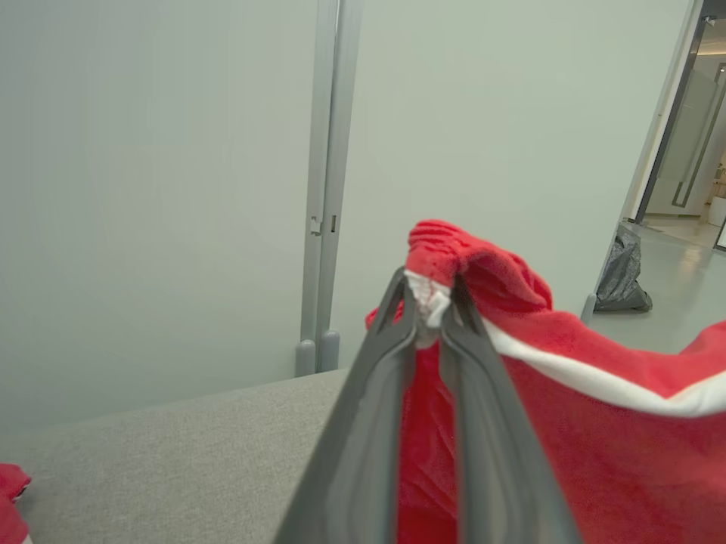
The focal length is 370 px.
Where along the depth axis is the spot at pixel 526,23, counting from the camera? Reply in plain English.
The picture puts the spot at pixel 526,23 at a depth of 68.2 centimetres.
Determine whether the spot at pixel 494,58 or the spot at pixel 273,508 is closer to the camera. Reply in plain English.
For the spot at pixel 494,58 versus the spot at pixel 273,508, closer to the camera is the spot at pixel 273,508.
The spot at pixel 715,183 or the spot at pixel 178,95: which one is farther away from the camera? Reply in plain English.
Looking at the spot at pixel 715,183 and the spot at pixel 178,95, the one further back is the spot at pixel 715,183.
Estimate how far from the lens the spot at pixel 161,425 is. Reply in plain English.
The distance from the camera to the spot at pixel 161,425 is 37.3 centimetres.
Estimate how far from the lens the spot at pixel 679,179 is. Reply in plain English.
From where the picture was taken, the spot at pixel 679,179 is about 340.1 centimetres away.
